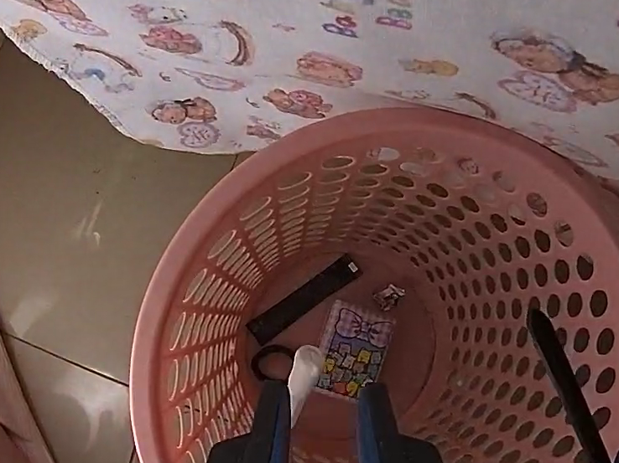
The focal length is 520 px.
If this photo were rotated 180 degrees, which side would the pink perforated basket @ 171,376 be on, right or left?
right
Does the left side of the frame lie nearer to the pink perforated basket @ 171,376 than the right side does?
yes
